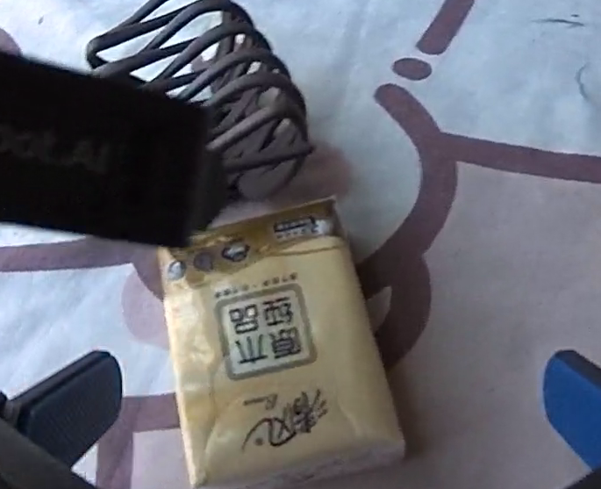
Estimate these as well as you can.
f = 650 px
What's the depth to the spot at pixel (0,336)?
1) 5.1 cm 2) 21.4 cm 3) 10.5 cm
2
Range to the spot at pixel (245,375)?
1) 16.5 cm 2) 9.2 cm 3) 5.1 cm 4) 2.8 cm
1
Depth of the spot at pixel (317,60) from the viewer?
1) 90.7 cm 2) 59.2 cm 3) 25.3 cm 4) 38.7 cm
3
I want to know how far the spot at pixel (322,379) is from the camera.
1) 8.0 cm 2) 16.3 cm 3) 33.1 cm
2
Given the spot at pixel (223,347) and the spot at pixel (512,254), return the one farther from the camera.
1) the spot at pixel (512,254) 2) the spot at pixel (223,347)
1
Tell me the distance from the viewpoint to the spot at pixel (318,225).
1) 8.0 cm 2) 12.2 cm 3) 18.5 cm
3
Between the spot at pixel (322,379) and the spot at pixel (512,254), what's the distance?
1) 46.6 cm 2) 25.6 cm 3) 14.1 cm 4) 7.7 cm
4
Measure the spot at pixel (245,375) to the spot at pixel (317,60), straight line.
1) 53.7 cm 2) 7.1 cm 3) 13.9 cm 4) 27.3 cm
3
